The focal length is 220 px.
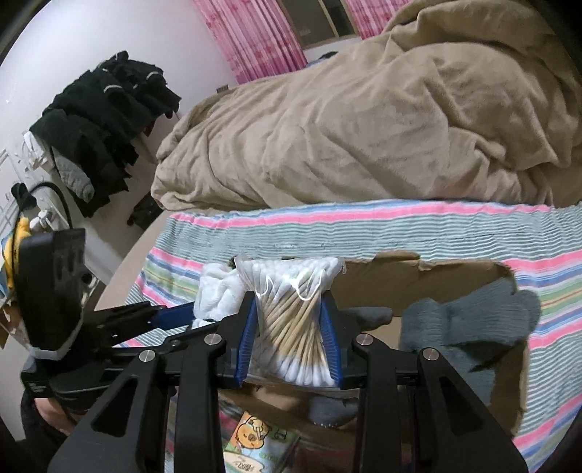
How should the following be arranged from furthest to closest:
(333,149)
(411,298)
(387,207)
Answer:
(333,149)
(387,207)
(411,298)

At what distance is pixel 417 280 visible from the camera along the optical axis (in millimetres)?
144

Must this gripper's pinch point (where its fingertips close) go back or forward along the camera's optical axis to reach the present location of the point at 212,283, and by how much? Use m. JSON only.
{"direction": "forward", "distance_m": 0.030}

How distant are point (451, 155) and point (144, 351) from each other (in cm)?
29.9

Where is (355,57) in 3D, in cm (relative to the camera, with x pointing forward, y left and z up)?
(33.9, -14.1, 38.0)

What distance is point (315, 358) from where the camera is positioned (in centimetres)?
10.3

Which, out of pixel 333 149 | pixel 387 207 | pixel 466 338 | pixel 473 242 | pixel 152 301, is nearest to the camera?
pixel 466 338

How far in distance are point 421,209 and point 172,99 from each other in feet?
5.770

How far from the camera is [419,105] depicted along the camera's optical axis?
0.619 ft

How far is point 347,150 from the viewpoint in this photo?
270 millimetres

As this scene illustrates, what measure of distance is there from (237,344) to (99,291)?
1.490m

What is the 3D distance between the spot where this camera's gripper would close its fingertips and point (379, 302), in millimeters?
90

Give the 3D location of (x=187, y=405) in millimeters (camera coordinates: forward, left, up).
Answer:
(44, 27, -45)

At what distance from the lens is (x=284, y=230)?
0.303 meters

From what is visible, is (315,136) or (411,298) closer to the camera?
(411,298)

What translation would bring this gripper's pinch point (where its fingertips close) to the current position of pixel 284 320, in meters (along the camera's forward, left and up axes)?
(-0.022, 0.002, -0.004)

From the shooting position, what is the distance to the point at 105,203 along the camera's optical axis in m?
1.089

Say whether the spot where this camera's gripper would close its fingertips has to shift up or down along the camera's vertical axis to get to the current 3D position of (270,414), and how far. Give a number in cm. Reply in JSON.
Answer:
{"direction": "down", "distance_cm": 8.4}

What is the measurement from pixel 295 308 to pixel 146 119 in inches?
64.73

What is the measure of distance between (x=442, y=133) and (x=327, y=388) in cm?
26.4

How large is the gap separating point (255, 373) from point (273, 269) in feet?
0.210

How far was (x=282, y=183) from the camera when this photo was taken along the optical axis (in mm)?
355

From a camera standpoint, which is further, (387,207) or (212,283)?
(387,207)

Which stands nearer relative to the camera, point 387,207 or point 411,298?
point 411,298

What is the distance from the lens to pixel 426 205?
22.3 centimetres

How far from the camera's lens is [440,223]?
0.207 meters

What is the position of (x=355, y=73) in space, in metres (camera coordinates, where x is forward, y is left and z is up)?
(0.322, -0.128, 0.311)
